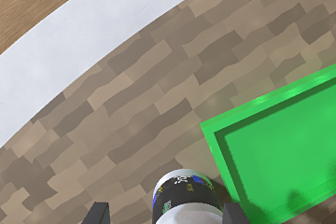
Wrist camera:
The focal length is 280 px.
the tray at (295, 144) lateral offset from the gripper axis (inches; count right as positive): 5
